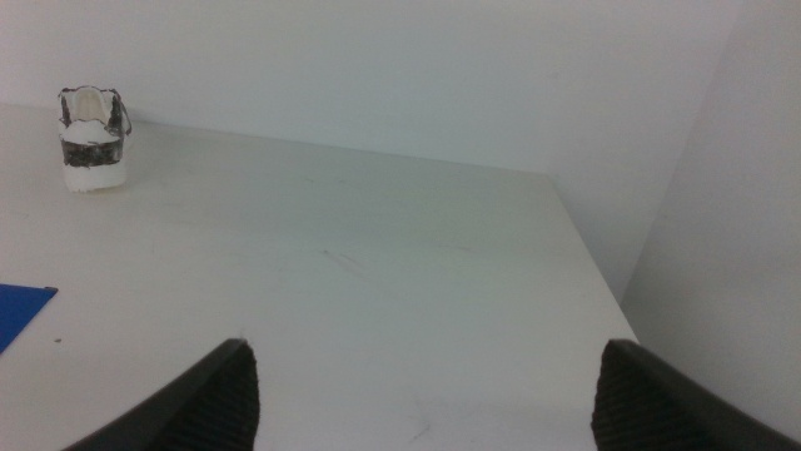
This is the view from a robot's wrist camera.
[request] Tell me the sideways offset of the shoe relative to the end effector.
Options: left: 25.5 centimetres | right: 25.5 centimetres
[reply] left: 25.5 centimetres
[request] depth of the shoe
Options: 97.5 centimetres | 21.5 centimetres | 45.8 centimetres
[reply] 45.8 centimetres
